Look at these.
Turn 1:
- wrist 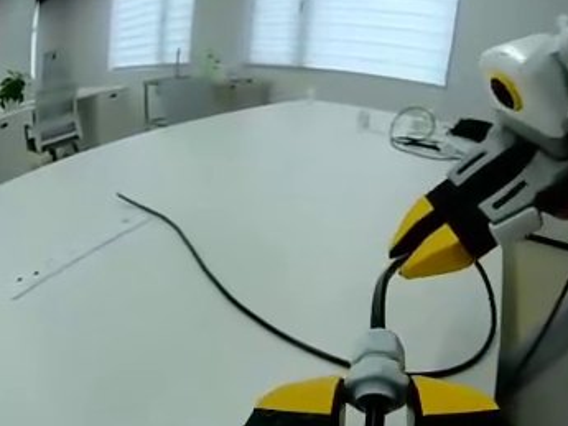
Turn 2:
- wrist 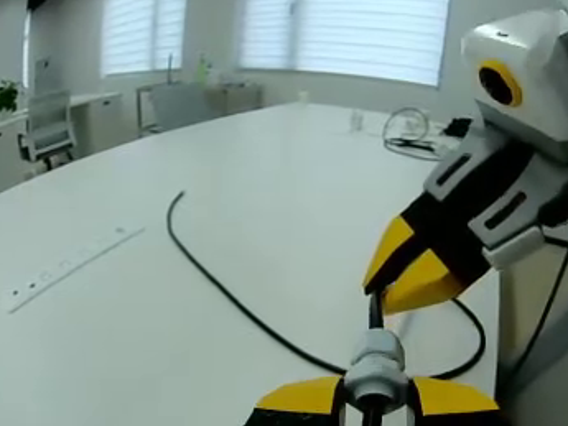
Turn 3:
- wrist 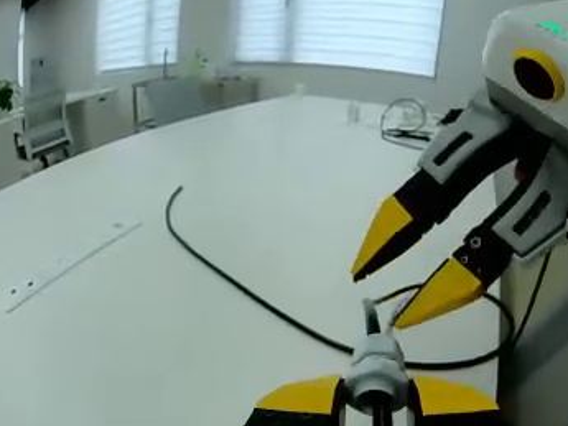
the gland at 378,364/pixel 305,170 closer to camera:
the gland at 378,364
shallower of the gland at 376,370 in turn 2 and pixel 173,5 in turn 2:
the gland at 376,370 in turn 2
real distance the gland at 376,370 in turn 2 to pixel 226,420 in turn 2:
0.23 m
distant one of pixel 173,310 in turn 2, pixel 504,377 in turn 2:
pixel 173,310 in turn 2
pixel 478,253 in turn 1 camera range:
0.20 m
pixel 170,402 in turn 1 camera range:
0.28 m
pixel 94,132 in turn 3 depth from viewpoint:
3.17 m
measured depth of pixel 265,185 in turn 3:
0.74 m
